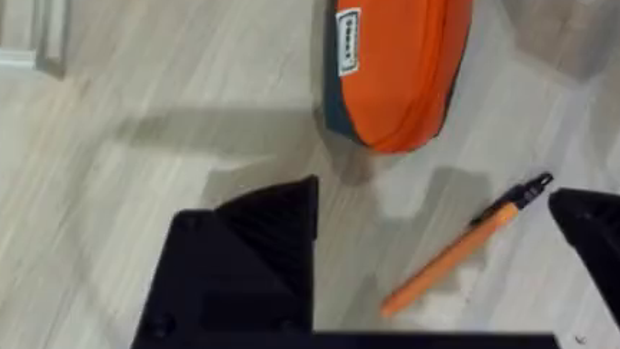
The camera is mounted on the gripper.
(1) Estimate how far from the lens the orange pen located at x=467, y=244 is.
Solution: 13.7 in
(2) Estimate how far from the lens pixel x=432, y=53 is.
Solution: 10.0 in
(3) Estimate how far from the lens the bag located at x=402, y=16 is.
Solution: 10.4 in
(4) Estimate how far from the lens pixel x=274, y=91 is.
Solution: 13.4 in
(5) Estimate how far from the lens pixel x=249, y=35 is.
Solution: 13.3 in
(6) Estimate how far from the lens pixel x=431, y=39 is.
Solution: 10.0 in
